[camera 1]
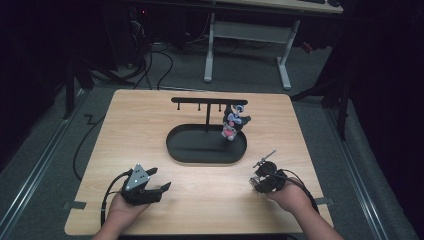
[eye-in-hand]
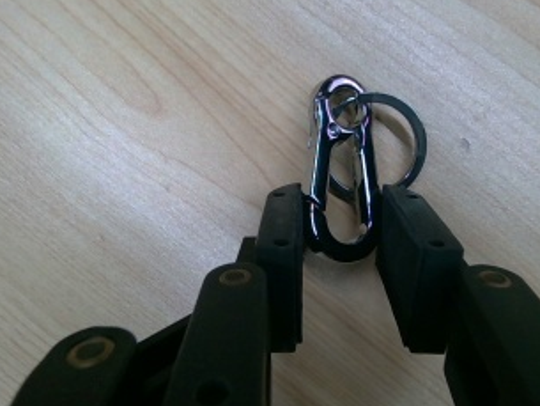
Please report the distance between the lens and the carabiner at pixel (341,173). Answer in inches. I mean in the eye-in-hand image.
Somewhere near 3.7 in.

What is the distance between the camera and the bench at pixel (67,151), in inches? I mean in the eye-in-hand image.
The camera is 4.6 in from the bench at pixel (67,151).

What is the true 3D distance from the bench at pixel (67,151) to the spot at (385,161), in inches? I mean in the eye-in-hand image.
Straight line: 3.6 in.

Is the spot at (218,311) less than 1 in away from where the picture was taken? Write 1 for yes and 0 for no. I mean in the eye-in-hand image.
0

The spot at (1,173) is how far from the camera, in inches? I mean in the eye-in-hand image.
That's 4.7 in.

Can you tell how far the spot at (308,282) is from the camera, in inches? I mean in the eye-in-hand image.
Roughly 4.4 in.

